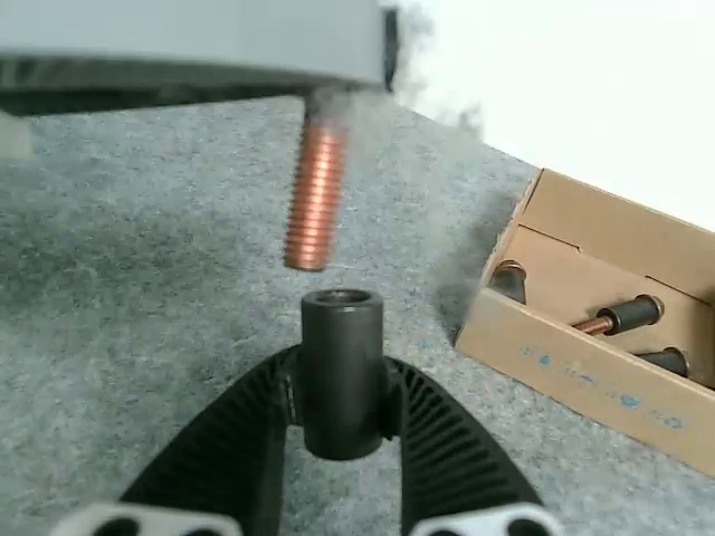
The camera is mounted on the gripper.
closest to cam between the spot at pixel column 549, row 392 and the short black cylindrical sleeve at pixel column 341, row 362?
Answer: The short black cylindrical sleeve at pixel column 341, row 362
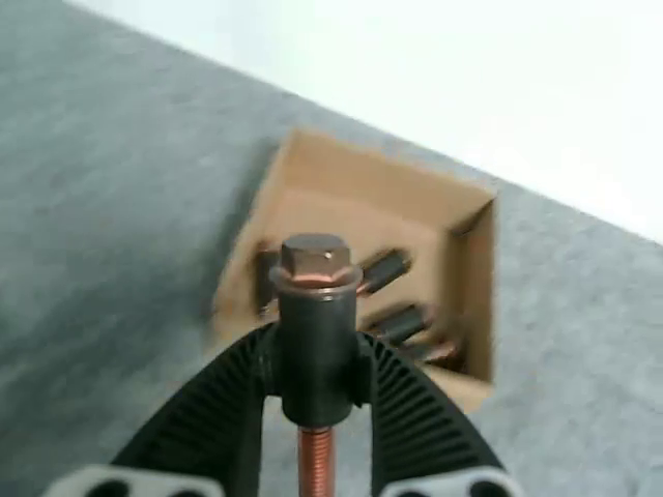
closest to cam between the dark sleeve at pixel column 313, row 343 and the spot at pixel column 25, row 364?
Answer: The dark sleeve at pixel column 313, row 343
